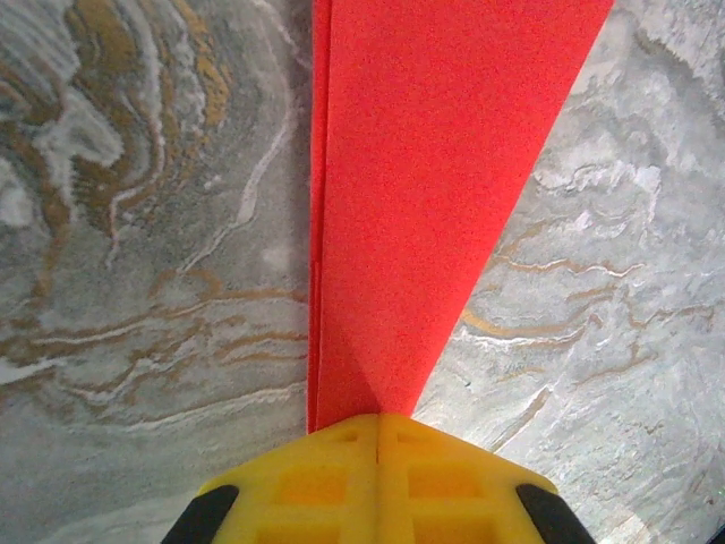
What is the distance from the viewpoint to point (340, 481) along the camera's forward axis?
69mm

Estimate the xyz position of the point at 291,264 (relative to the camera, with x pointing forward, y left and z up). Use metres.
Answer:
(0.073, 0.012, 0.001)

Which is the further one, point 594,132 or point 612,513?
point 612,513

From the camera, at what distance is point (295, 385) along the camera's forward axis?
0.081 meters

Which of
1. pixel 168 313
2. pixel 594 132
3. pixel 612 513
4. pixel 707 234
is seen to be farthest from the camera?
pixel 612 513

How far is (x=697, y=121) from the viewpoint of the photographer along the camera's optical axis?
12.3 cm

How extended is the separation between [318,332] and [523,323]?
5.7 cm

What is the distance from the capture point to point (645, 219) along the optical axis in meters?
0.125

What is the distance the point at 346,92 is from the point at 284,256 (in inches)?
1.07

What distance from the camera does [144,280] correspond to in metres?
0.062

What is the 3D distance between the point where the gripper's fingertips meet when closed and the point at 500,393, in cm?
3.9

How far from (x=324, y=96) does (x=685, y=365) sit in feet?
0.590

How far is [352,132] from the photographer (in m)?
0.070

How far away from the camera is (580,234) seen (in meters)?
0.111

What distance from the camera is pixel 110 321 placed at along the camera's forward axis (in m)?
0.061

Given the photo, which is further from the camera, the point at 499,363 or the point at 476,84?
the point at 499,363

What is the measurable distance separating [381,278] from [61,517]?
62 mm

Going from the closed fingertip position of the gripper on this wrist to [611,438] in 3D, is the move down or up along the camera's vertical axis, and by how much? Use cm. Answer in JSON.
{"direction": "down", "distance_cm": 2.4}

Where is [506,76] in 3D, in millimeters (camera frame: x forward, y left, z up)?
(79, -25, 35)

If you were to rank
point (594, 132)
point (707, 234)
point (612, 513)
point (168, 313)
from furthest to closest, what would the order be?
1. point (612, 513)
2. point (707, 234)
3. point (594, 132)
4. point (168, 313)

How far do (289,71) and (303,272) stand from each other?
31 mm

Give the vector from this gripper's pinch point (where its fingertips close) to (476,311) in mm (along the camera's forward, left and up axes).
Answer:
(7, -23, 26)

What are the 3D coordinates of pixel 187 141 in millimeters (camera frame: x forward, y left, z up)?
(60, 24, 18)

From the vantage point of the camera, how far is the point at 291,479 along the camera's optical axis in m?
0.069

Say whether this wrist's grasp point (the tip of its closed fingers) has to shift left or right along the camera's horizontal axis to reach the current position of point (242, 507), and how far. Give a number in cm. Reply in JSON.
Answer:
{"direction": "left", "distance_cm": 1.8}
